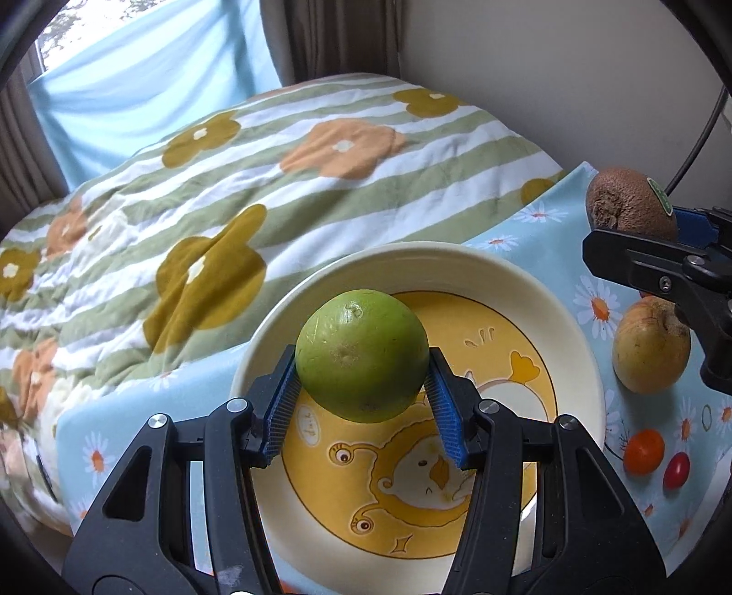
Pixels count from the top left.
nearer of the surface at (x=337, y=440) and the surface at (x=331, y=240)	surface at (x=337, y=440)
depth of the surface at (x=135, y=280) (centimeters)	42.0
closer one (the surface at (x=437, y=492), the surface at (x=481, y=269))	surface at (x=437, y=492)
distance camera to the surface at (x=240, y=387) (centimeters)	11.9
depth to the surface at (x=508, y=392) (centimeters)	13.9
